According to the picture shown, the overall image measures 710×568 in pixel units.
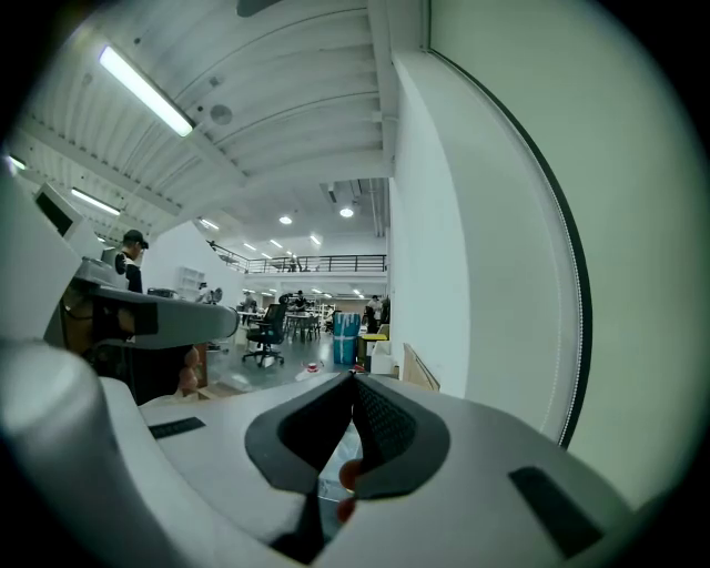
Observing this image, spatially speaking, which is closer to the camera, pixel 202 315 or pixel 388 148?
pixel 202 315

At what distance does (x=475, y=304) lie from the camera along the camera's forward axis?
18.4cm

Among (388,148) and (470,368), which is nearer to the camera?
(470,368)

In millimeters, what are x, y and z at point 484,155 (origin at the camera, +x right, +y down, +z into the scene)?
(240, -242, 218)

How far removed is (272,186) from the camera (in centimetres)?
186.7

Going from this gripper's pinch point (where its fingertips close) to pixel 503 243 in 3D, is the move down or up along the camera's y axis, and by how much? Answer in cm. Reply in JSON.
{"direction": "up", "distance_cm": 11.3}

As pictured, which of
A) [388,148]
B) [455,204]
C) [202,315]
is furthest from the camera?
[388,148]

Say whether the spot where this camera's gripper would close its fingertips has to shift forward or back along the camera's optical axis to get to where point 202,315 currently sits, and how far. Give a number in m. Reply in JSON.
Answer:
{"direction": "back", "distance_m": 0.023}

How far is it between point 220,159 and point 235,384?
2.750 meters

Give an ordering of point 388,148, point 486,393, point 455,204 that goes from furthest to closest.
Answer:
point 388,148 > point 455,204 > point 486,393

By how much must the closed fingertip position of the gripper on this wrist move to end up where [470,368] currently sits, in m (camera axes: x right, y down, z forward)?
(0.153, 0.053, 0.068)

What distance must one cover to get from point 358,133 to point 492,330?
81.58 inches

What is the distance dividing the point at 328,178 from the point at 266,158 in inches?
33.29

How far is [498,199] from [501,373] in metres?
0.259

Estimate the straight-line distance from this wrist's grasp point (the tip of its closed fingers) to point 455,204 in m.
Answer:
0.268

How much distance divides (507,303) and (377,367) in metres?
1.399

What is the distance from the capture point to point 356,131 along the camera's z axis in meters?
1.378

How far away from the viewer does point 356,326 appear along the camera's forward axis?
2.913 meters

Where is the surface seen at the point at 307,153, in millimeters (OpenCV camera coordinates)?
(-566, -1561, 1636)

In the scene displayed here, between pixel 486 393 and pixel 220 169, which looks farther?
pixel 220 169

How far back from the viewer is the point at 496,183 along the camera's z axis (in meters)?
0.205

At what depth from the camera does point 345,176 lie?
5.777 ft

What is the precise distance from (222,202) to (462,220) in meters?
3.096

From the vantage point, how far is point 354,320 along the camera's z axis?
9.494 ft

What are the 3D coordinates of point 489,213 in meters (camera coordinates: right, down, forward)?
(0.200, -0.108, 0.199)

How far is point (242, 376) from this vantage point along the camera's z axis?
179.5 centimetres

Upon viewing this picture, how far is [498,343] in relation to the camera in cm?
16.8
